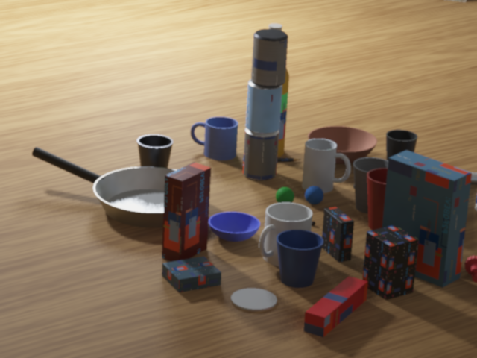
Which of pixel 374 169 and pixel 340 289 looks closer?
pixel 340 289

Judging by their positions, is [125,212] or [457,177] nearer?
[457,177]

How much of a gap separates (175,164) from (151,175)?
0.150 meters

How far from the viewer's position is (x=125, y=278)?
10.942 feet

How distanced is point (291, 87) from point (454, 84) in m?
0.427

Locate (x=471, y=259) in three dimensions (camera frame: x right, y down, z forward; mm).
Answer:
(457, 157, 3414)

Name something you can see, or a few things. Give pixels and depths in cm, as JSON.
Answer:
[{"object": "box", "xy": [335, 306], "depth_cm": 318.3}]

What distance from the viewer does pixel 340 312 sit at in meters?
3.199

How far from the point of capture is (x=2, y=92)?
4.228 metres

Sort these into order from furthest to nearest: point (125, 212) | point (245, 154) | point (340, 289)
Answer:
point (245, 154)
point (125, 212)
point (340, 289)

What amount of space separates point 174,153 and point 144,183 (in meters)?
0.223

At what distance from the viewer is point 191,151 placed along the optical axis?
394.7 centimetres

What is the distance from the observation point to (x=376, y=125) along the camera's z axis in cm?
415.6

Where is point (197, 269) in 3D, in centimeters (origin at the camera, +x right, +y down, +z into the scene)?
(-7.9, 17.3, 332.3)

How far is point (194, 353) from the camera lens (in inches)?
121.08

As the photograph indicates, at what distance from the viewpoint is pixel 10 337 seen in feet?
10.156

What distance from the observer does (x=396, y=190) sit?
3.380 metres

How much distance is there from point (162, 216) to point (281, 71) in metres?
0.433
